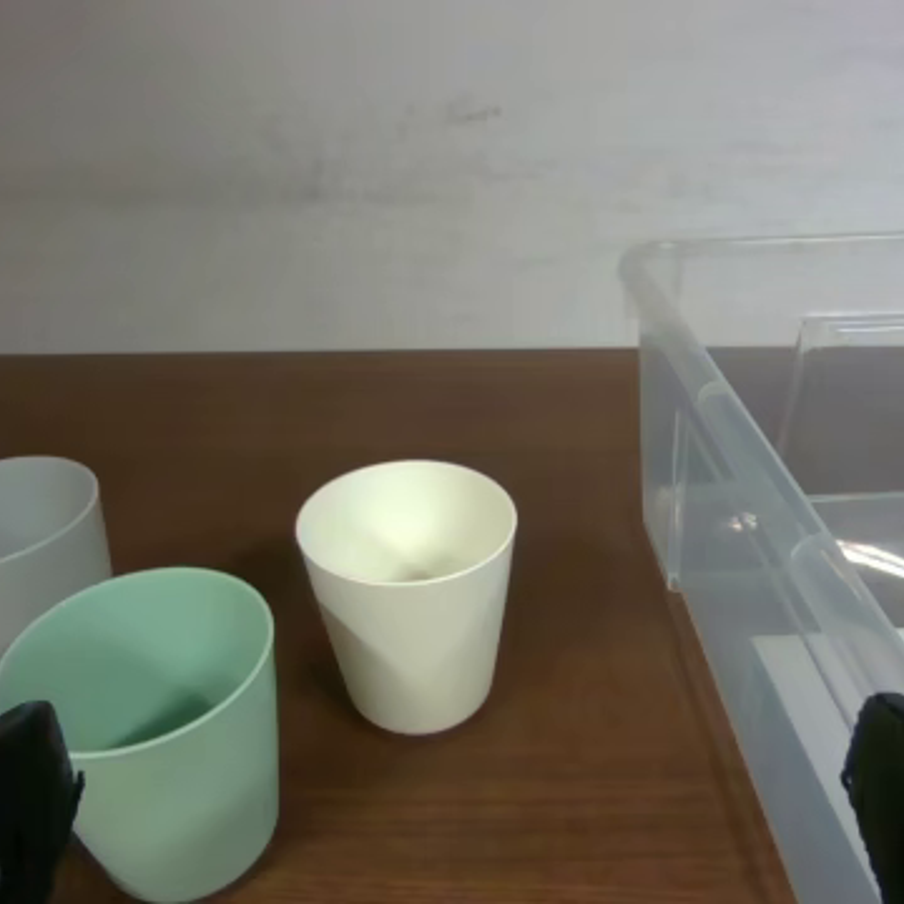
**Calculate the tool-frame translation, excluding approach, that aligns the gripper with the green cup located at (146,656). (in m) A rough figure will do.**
left 0.11 m, then down 0.11 m

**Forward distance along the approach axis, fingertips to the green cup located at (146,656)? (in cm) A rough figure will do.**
15 cm

